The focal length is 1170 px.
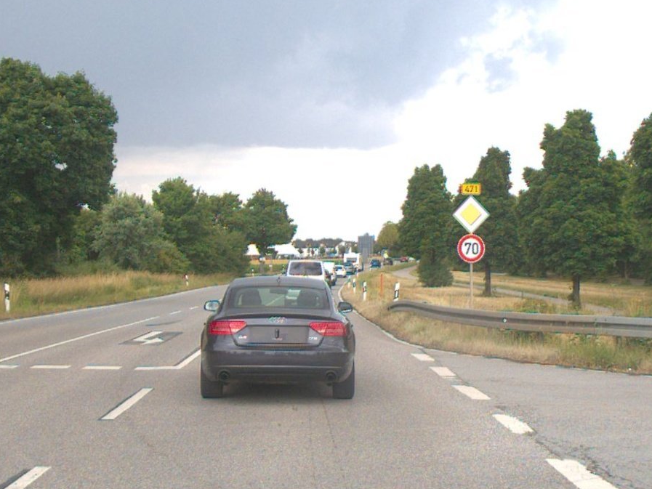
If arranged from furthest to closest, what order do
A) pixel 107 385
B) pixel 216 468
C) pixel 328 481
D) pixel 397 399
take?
pixel 107 385
pixel 397 399
pixel 216 468
pixel 328 481

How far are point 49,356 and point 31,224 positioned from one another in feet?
101

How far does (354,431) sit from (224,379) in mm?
2413

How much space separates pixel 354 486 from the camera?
27.1 ft

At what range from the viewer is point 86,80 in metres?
53.8

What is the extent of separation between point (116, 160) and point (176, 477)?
1876 inches

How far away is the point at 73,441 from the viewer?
10213 mm

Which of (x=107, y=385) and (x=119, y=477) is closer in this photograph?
(x=119, y=477)

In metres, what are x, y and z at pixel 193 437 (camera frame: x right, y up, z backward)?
(-1.19, -1.65, -10.51)

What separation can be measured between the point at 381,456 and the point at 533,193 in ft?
184

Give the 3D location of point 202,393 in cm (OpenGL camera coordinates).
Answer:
(-148, -171, -1410)

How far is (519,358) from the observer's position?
1989 cm

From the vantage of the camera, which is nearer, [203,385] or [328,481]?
[328,481]

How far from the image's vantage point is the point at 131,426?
11.3m

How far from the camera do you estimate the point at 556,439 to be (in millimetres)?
10682

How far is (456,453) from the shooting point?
9679 millimetres

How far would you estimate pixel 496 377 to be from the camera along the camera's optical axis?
16697 mm

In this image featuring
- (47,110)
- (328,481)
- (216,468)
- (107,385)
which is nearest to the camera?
(328,481)

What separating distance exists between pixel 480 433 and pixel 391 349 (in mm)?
11088

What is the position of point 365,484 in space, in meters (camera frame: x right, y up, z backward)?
(0.28, -1.63, -8.38)

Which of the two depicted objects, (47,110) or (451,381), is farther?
(47,110)

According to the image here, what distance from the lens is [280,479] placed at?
8409 mm

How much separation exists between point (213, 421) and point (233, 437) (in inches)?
45.0
